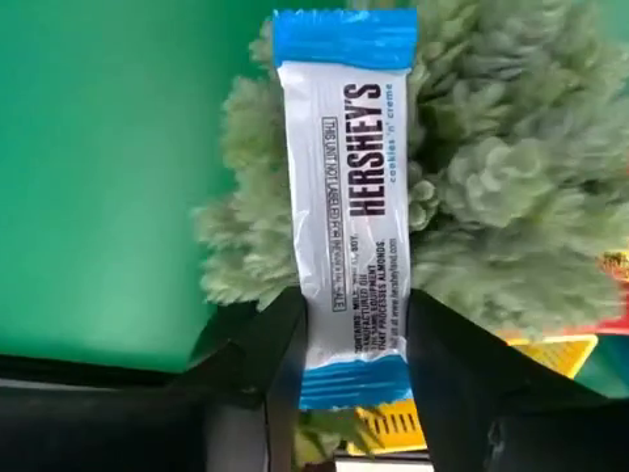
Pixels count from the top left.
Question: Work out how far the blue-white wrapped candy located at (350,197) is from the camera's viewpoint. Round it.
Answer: The blue-white wrapped candy located at (350,197) sits about 4 inches away.

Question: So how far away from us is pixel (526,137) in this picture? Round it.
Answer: 4 inches from the camera.

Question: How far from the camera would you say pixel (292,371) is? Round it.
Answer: I'd estimate 3 inches.

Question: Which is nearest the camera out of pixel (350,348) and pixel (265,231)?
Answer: That's pixel (350,348).

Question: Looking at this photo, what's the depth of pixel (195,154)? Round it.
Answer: Looks like 9 inches.

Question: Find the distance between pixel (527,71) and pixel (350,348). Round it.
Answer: Around 3 inches, point to point.

